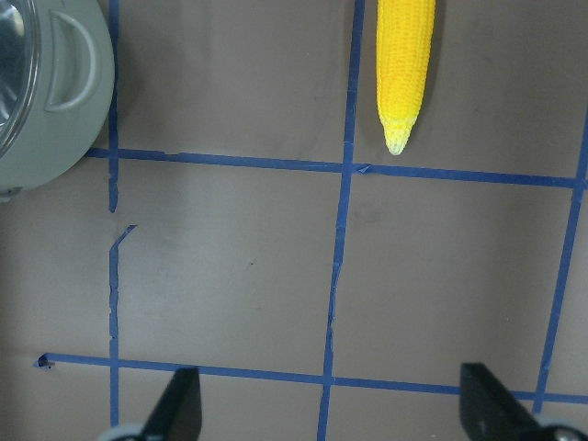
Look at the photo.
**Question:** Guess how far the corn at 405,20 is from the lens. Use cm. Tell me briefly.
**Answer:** Approximately 36.6 centimeters.

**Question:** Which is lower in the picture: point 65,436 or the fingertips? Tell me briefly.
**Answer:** In the picture, point 65,436 appears lower than the fingertips.

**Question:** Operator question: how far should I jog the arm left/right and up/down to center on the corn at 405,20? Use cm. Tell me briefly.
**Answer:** Adjust 8.0 centimeters right and 20.8 centimeters up.

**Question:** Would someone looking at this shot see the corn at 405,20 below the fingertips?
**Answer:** No.

